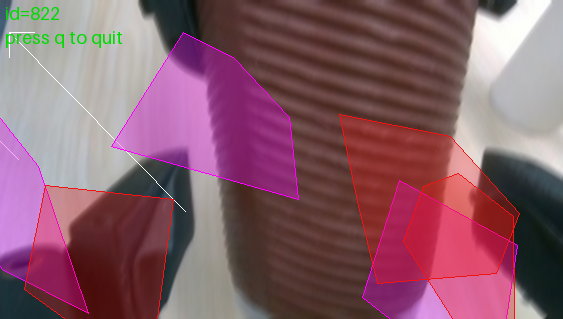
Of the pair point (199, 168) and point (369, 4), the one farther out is point (199, 168).
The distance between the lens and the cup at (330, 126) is 0.077 meters.
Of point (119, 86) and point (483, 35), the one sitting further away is point (483, 35).
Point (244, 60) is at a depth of 0.079 meters.
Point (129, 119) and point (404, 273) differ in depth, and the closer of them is point (404, 273).
